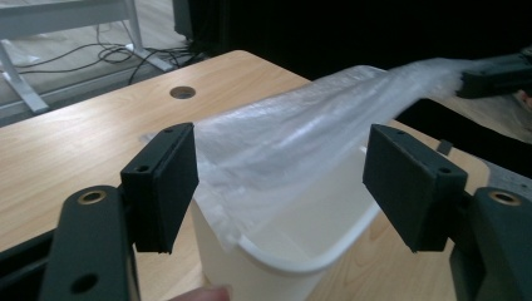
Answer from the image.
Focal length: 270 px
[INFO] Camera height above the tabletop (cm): 28.4
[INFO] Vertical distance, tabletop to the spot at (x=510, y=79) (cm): 21.4
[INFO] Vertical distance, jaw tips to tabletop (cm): 21.7
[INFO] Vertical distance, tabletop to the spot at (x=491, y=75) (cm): 21.4
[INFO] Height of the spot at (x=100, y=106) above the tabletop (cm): 0.0
